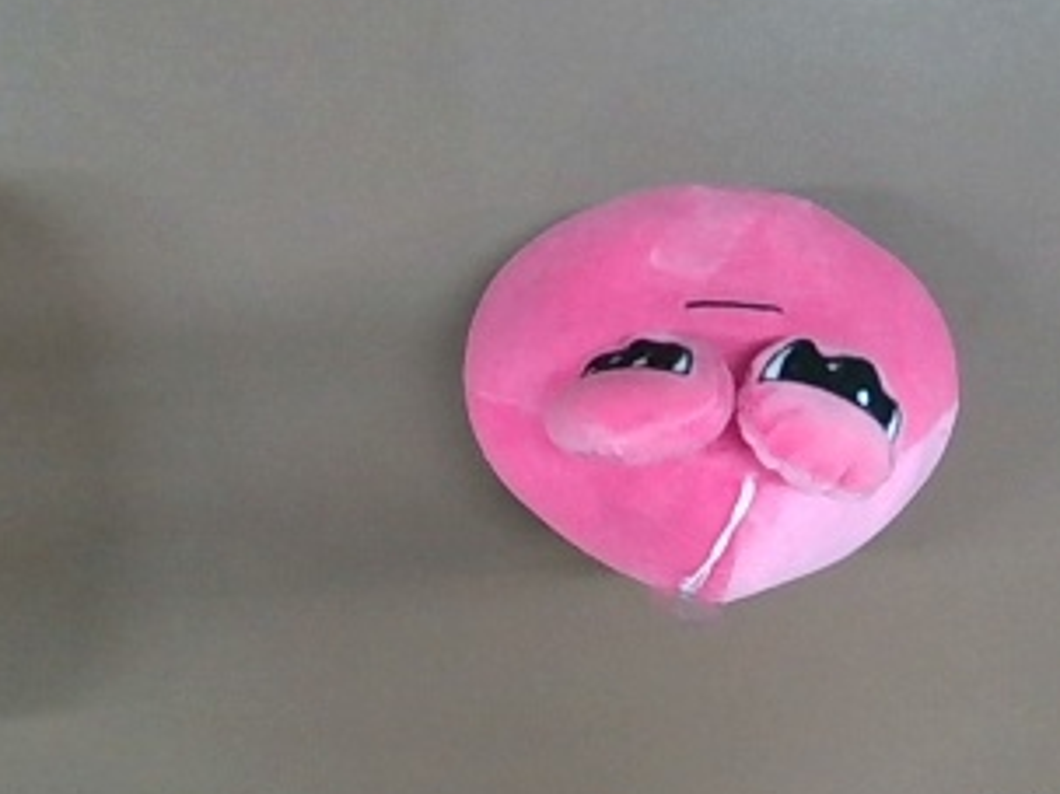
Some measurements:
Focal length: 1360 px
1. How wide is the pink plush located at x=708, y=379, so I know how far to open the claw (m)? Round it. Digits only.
0.16
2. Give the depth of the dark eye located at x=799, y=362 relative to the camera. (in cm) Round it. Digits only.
44
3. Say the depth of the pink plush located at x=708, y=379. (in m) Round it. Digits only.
0.43
